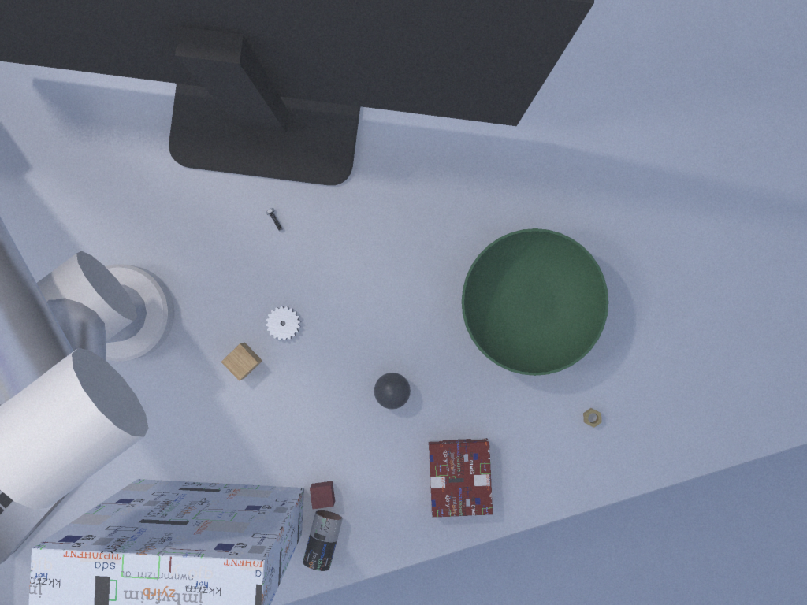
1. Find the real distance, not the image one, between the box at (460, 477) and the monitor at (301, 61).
0.493 m.
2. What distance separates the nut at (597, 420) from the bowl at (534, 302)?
0.159 m.
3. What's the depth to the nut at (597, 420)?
0.944 m.
